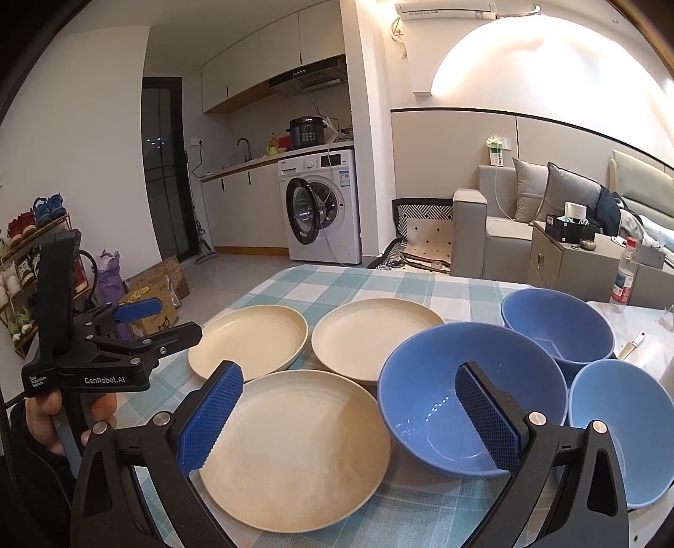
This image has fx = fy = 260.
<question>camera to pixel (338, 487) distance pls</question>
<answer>It's 17.6 centimetres away.</answer>
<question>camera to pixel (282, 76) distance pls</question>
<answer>It's 159.8 centimetres away.</answer>
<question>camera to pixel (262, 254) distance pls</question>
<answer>It's 236.6 centimetres away.</answer>
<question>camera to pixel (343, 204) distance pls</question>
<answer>It's 170.4 centimetres away.</answer>
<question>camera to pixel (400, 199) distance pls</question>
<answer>It's 203.2 centimetres away.</answer>
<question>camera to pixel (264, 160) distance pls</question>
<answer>It's 187.0 centimetres away.</answer>
